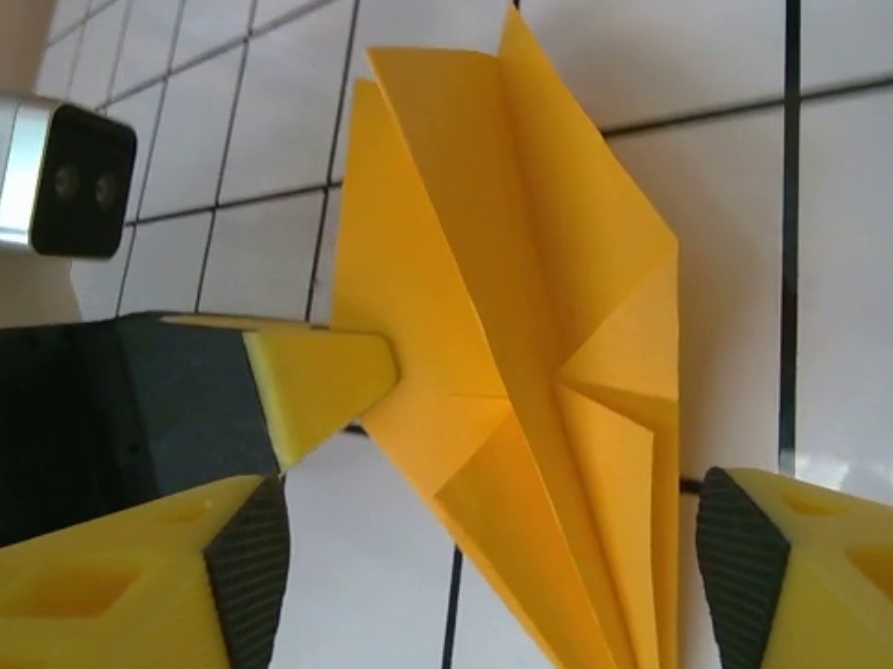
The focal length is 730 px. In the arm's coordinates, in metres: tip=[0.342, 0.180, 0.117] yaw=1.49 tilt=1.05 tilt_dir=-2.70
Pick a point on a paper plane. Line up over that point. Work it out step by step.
Paper plane: at (515, 327)
Spot straight below the gripper: (795, 515)
Gap right in the picture ≈ -0.040 m
Gap up in the picture ≈ 0.043 m
Picture right, in the arm's axes = (cos(yaw), sin(yaw)) = (cos(1.49), sin(1.49)) = (0.081, 0.997)
Picture up, in the arm's axes = (-sin(yaw), cos(yaw)) = (-0.997, 0.081)
Move = gap right * picture right + gap up * picture up = -0.040 * (0.081, 0.997) + 0.043 * (-0.997, 0.081) = (-0.046, -0.036) m
Goal = tip + move = (0.342, 0.180) + (-0.046, -0.036) = (0.296, 0.144) m
Distance to move = sqrt((-0.046)^2 + (-0.036)^2) = 0.058 m
Already lined up (within 0.02 m)? 0.058 >= 0.02, so no
